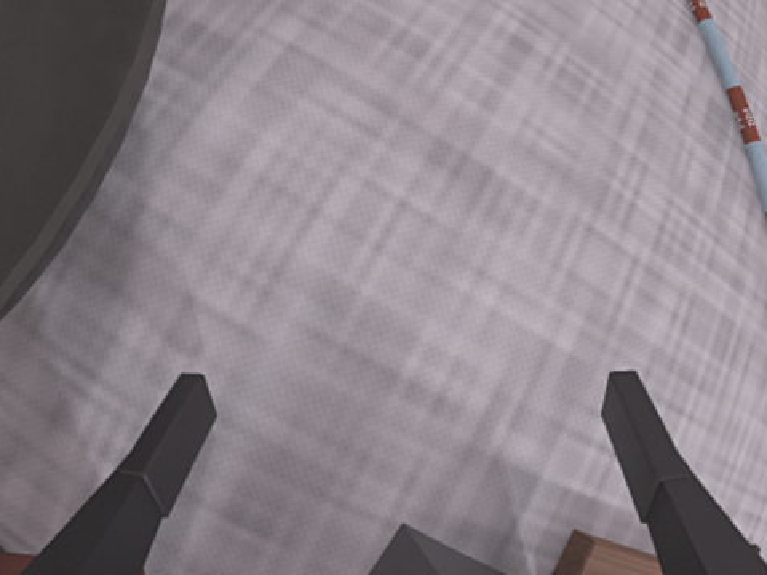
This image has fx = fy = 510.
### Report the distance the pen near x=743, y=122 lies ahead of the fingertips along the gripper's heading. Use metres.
roughly 0.111 metres

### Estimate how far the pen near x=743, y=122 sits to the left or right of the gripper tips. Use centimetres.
right by 13.7 centimetres

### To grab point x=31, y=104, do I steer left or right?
left

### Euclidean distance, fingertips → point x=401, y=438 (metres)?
roughly 0.032 metres

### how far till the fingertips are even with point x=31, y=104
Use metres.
roughly 0.037 metres

